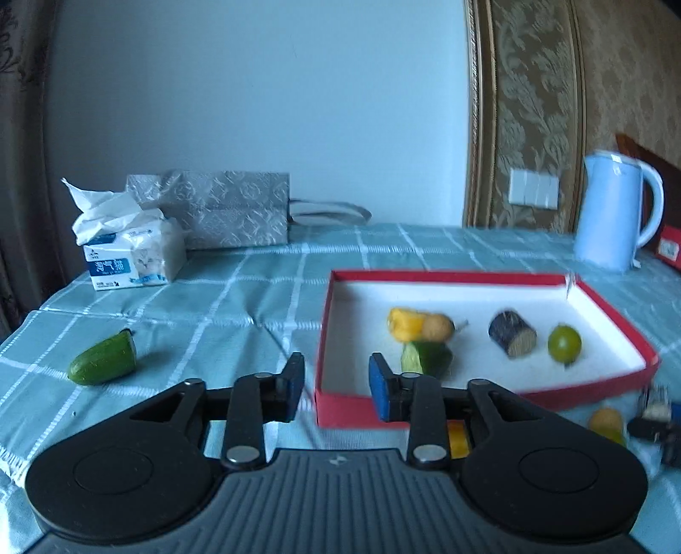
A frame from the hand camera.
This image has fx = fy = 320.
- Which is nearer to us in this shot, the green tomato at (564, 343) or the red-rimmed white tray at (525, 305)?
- I'd say the green tomato.
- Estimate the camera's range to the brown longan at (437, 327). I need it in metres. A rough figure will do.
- The brown longan at (437, 327) sits about 0.26 metres away.
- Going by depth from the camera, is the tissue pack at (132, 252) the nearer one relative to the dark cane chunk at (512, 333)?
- No
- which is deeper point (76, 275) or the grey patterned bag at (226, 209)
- Looks like point (76, 275).
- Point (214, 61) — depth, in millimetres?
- Somewhere near 600 millimetres.
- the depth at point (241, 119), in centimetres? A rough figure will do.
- It's 67 centimetres away.
